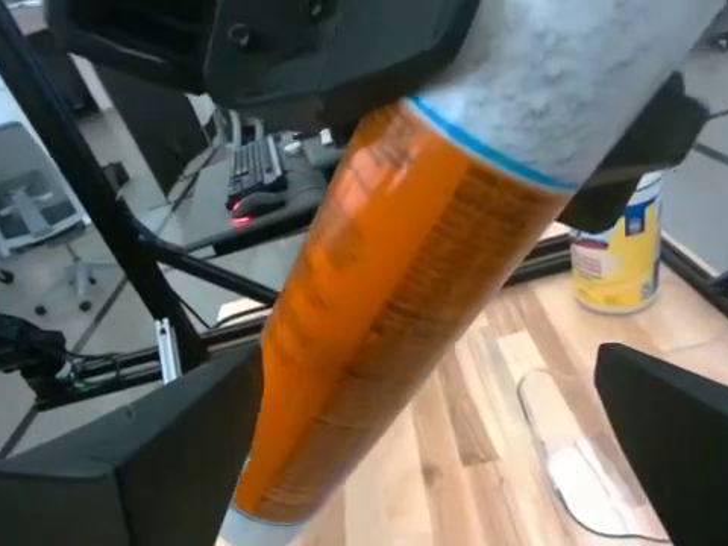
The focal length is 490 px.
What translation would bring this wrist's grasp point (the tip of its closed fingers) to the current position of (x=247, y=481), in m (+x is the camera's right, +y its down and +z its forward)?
(-0.044, 0.034, 0.016)

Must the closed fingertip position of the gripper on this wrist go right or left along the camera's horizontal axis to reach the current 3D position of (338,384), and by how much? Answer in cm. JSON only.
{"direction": "left", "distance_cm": 2.0}

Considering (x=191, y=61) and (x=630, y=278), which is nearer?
(x=191, y=61)

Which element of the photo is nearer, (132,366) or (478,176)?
(478,176)

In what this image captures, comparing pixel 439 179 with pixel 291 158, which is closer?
pixel 439 179

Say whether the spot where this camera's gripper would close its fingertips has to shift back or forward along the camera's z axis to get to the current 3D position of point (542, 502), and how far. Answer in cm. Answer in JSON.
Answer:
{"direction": "forward", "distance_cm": 35.3}

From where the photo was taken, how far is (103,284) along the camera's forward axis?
3.460m

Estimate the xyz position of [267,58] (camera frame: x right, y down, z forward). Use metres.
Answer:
(-0.023, -0.051, 0.118)

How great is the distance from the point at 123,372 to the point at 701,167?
3.105m

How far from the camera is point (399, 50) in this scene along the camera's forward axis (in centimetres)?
8.0

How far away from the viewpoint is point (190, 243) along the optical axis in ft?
3.561

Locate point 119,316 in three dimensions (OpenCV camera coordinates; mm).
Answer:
(-1479, 261, 3016)

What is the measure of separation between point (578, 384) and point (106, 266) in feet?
12.208

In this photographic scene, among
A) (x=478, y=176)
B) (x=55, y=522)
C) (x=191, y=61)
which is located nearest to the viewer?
(x=55, y=522)

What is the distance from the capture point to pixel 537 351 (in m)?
0.626

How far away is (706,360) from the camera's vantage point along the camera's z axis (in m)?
0.540

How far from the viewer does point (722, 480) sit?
6.9 cm

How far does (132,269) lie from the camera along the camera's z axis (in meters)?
0.700

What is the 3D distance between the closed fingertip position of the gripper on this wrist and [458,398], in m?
0.518

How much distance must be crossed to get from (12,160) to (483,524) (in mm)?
3458

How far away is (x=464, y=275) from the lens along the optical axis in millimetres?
89

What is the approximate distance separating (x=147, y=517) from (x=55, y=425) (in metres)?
2.697

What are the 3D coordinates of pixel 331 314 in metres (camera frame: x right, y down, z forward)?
(-0.007, 0.008, 0.100)

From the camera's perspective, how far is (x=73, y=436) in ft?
0.219

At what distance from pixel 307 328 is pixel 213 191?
130.7 cm

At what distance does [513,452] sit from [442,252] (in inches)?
19.43

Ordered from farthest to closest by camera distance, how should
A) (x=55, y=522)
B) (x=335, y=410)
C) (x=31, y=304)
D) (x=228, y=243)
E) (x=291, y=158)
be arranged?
(x=31, y=304), (x=291, y=158), (x=228, y=243), (x=335, y=410), (x=55, y=522)
